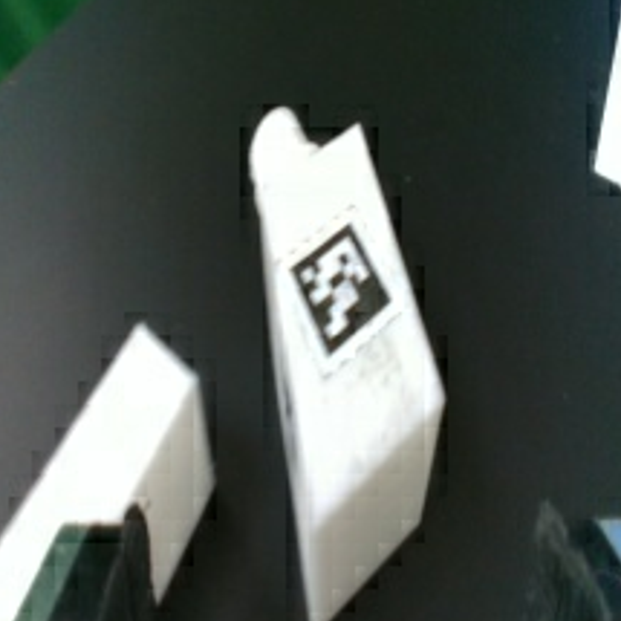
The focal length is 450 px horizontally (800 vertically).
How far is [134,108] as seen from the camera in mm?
209

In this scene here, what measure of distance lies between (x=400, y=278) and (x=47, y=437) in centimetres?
11.2

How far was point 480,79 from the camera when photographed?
21.4 centimetres

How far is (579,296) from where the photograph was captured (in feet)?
0.534

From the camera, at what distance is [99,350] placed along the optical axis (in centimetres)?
15.6

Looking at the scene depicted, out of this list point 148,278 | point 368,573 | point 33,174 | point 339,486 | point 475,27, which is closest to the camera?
point 339,486

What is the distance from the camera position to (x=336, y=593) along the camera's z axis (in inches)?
4.59

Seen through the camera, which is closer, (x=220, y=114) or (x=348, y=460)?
(x=348, y=460)

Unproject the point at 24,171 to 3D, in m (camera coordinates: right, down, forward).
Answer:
(-0.120, -0.033, 0.193)

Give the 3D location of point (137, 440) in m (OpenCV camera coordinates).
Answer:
(-0.040, 0.017, 0.107)

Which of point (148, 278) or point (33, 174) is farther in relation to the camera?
point (33, 174)

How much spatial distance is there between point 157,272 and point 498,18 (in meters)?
0.182

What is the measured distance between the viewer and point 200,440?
0.400 feet

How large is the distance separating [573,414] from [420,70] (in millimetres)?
114

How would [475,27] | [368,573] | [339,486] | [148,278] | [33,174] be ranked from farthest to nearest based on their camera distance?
[475,27] → [33,174] → [148,278] → [368,573] → [339,486]

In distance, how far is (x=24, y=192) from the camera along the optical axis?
18.8 centimetres

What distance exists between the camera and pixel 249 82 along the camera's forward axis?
21.5cm

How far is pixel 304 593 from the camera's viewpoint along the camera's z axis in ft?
0.405

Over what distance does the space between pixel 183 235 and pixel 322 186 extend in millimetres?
67

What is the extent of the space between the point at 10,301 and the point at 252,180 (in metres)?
0.092

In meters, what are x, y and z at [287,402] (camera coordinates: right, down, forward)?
(-0.006, 0.014, 0.122)

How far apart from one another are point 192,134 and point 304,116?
1.96 inches

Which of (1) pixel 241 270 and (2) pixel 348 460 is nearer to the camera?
(2) pixel 348 460
